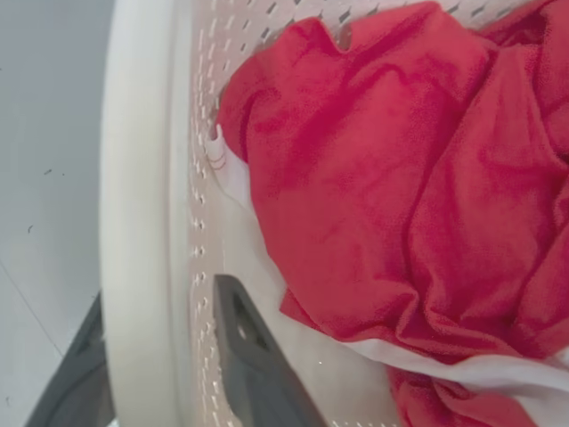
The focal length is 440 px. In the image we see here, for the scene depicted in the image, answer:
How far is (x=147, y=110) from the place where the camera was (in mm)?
75

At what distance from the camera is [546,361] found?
186mm

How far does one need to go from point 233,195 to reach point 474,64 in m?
0.119

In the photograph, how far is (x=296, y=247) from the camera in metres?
0.217

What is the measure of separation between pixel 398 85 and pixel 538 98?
0.179 feet

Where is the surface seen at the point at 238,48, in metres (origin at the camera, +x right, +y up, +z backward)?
(-0.020, 0.071, -0.196)

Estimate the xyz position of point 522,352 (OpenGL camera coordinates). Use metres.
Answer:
(0.093, -0.056, -0.193)

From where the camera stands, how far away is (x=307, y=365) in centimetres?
22.6

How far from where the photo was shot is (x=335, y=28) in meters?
0.221

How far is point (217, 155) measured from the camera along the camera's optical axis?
0.215m

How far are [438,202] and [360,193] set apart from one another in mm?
33

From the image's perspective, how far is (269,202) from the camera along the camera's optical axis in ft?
0.725

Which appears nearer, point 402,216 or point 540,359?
point 540,359

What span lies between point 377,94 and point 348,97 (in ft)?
0.041

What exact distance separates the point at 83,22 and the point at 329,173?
0.151m

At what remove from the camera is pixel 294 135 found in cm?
22.1

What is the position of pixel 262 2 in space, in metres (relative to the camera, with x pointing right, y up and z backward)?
(-0.009, 0.083, -0.182)

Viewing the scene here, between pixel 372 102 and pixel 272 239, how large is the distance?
0.077 metres

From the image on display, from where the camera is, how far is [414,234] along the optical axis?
0.700ft

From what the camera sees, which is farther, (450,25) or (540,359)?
(450,25)
